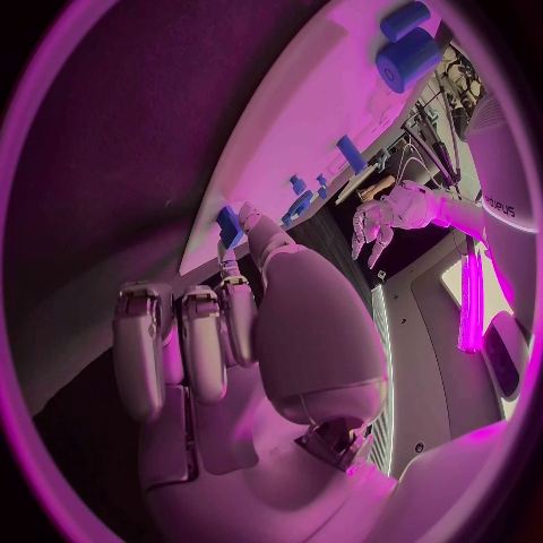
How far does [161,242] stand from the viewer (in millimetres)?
106

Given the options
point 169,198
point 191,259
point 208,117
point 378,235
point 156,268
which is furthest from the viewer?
point 378,235

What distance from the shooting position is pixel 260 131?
70 mm

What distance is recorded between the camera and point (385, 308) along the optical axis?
195.4 centimetres

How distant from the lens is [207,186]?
101mm

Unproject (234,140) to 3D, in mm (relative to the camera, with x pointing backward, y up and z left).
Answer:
(-77, 62, 19)

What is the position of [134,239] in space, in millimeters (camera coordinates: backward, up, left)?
(-78, 17, 89)

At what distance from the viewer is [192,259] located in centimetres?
17.2

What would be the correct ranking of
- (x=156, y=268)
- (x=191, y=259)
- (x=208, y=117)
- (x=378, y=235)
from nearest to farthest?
1. (x=208, y=117)
2. (x=156, y=268)
3. (x=191, y=259)
4. (x=378, y=235)

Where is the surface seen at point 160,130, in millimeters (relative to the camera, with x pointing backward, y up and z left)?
(-46, 49, 47)

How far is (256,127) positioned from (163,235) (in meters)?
0.09

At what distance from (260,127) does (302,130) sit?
3.6 centimetres

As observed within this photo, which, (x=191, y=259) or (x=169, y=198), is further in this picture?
(x=191, y=259)

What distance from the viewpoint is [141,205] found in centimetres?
6.7

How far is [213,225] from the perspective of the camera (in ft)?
0.48

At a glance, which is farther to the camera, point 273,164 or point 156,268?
point 156,268

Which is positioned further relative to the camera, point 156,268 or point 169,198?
point 156,268

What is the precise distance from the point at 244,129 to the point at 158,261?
118 mm

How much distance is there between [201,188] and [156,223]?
0.125ft

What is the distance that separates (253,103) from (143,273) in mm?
138

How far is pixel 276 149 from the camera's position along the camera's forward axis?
0.09 m

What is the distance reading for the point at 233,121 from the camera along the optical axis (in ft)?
0.23

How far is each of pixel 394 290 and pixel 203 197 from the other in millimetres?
2890
